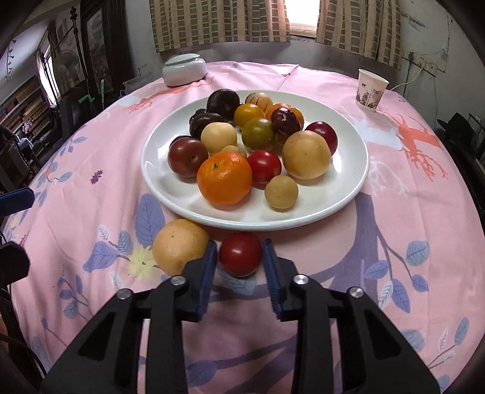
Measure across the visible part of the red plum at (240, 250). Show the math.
Real span ~ 3.1 cm
Edge pixels: (240, 232), (240, 278)
Span in pixels = 278 - 232 = 46 px
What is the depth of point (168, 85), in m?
0.462
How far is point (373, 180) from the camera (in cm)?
17.4
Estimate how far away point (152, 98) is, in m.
0.409
